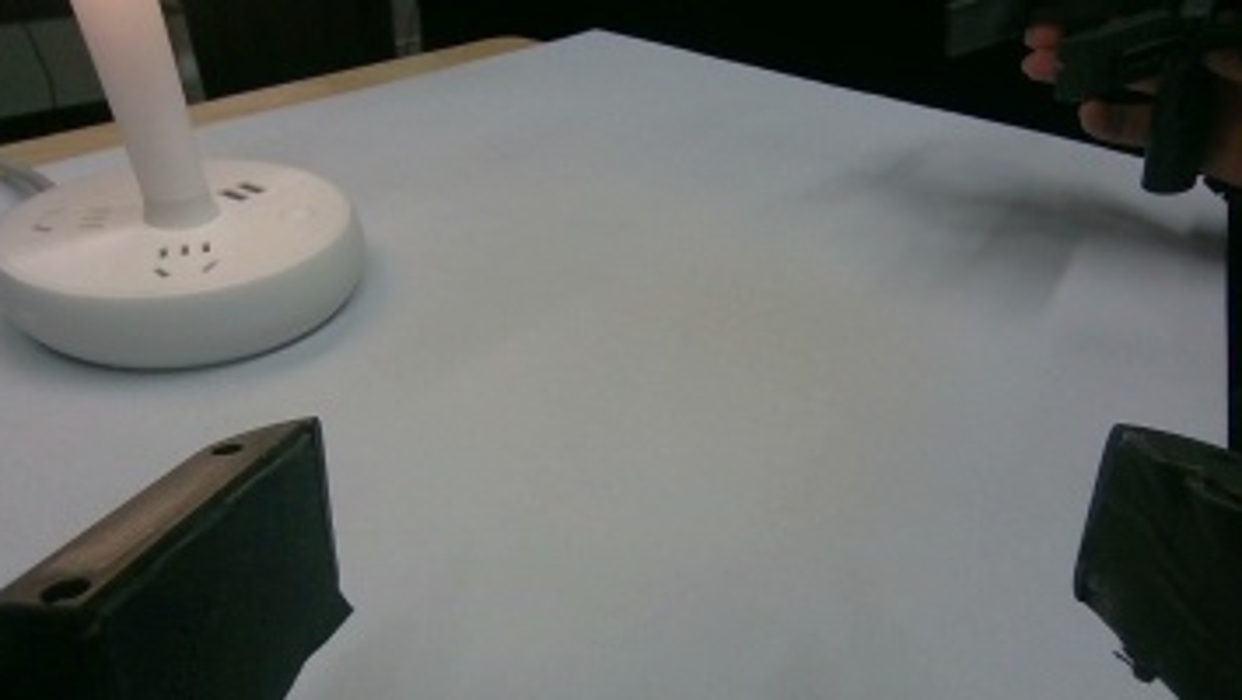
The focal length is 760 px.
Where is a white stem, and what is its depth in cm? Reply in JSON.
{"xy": [173, 173], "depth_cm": 25.3}
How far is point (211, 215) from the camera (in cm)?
26.8
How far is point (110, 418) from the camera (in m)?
0.227
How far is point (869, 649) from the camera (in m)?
0.186
